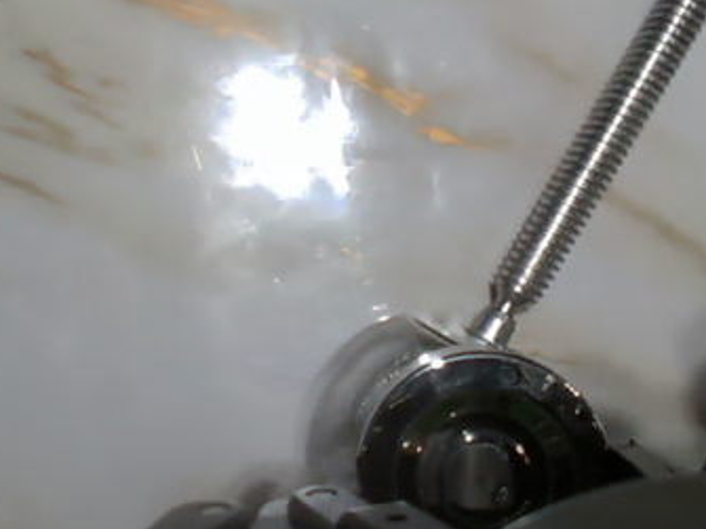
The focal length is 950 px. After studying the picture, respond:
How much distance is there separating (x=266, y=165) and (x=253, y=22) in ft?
0.149

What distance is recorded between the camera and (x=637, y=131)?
282 millimetres

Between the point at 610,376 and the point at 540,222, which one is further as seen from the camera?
the point at 610,376

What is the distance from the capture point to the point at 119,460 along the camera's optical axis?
0.296 meters

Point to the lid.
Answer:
[477,437]

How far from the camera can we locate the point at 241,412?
0.976 feet

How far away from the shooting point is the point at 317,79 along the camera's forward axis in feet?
0.980

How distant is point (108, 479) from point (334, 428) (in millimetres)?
72

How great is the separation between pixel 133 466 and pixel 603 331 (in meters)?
0.152

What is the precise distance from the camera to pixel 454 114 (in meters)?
0.300

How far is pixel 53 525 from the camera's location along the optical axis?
0.295 metres

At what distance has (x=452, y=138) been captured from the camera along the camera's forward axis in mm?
300

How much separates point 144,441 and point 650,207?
0.174m

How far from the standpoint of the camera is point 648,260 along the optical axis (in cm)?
30.1

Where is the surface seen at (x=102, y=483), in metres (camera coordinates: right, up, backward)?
(-0.078, -0.068, -0.296)

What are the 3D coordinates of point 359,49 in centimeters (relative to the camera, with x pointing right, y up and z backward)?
(0.2, 6.8, -29.9)
